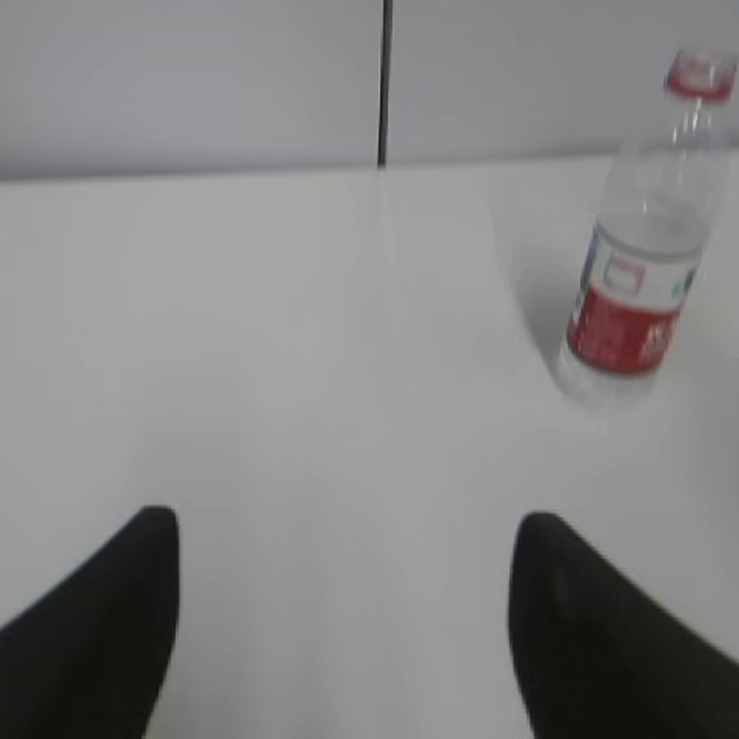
From the wrist camera, does the bottle show up left or right of the gripper? Tell me briefly. Confirmed: right.
What is the depth gap between the gripper fingertips and the bottle, along the approach direction only? Tell me briefly. I'd say 0.305m.
